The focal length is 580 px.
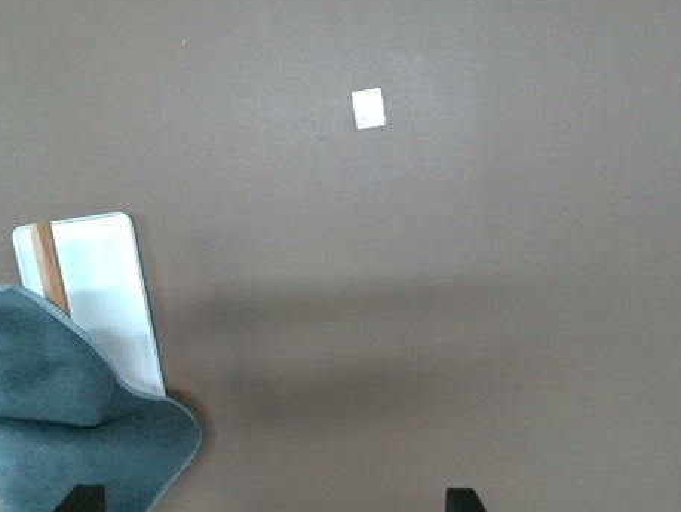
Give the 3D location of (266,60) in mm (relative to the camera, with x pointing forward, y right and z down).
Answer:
(481, -62, -162)

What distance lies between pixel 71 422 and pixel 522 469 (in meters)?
0.387

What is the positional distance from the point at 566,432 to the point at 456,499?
42.8 centimetres

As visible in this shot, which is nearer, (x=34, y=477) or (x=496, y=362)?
(x=34, y=477)

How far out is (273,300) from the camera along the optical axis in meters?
0.504

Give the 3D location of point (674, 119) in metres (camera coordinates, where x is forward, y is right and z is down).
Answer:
(0.488, 0.274, -0.112)

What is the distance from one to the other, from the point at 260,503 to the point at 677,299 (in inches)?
16.33

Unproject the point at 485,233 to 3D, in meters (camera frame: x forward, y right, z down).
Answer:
(0.498, 0.124, -0.019)

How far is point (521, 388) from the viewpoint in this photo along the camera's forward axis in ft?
1.685

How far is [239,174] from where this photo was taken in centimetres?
49.2

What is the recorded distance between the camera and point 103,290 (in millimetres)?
497

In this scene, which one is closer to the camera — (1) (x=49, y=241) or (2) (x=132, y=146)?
(1) (x=49, y=241)

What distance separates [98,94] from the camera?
484 millimetres

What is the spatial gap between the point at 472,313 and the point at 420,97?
0.190 m

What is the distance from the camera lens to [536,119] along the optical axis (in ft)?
1.598

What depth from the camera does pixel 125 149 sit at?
48.9 cm

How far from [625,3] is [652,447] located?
0.381m

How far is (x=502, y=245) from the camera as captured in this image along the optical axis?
0.499 meters

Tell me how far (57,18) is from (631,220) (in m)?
0.512

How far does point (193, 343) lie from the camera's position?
0.509 meters

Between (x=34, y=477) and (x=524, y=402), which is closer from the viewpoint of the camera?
(x=34, y=477)
